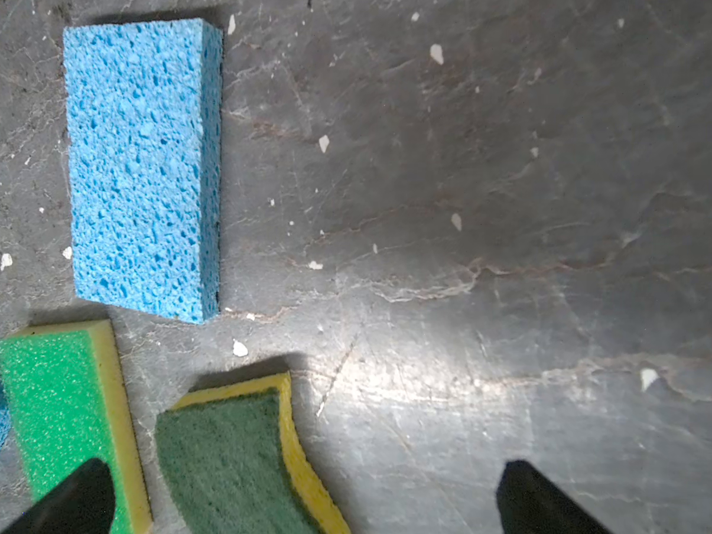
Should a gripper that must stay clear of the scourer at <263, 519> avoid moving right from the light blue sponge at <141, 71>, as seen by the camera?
Yes

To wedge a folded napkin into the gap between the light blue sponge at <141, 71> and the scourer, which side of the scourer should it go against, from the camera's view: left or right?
Left

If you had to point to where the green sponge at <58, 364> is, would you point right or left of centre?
Left

